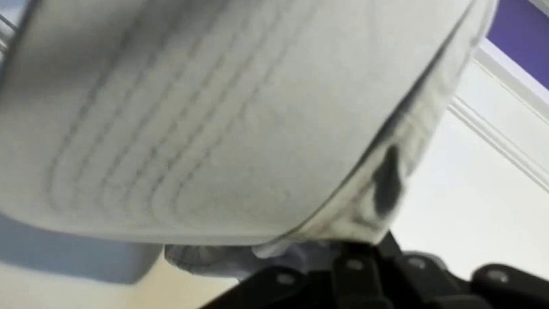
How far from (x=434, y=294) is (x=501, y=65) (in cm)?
66.3

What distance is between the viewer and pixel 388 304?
101 mm

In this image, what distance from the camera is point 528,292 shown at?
11.2 centimetres

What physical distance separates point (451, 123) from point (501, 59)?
184 millimetres

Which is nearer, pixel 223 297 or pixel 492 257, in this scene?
pixel 223 297

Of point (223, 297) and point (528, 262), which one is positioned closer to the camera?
point (223, 297)

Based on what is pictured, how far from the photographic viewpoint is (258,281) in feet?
0.382

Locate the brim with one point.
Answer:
(223, 108)

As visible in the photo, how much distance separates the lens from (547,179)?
2.008 ft

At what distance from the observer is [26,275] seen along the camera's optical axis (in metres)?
0.267

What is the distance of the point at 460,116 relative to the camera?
1.971 ft

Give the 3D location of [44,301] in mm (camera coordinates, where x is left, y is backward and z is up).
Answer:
(126, -264, -81)

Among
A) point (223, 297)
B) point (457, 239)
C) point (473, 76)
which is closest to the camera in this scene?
point (223, 297)

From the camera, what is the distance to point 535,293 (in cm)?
11.2

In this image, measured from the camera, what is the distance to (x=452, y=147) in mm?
564

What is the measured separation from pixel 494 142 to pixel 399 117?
54.4cm

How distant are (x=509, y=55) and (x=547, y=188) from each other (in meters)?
0.334

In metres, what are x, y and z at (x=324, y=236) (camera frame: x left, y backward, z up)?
(-0.013, -0.132, -0.022)
